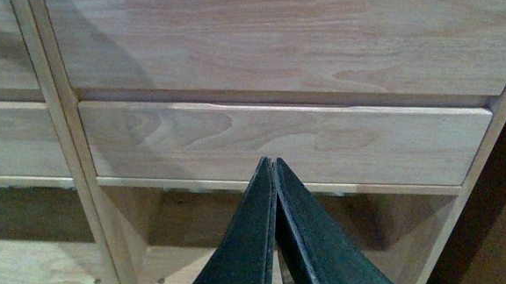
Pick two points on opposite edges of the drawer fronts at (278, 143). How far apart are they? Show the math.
Real size ≈ 55.4 cm
Opposite edges: (88, 140), (477, 147)
Apparent size = √((477 − 88)² + (147 − 140)²) = 389 px
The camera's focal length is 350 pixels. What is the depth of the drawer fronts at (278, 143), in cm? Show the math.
Depth = focal length × real size ÷ apparent size = 350 × 55.4 ÷ 389 = 49.8 cm
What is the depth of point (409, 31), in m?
0.396
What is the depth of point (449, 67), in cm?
41.9
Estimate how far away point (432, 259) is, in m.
0.640
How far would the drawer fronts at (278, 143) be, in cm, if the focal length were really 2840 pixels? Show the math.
Depth = focal length × real size ÷ apparent size = 2840 × 55.4 ÷ 389 = 404.5 cm
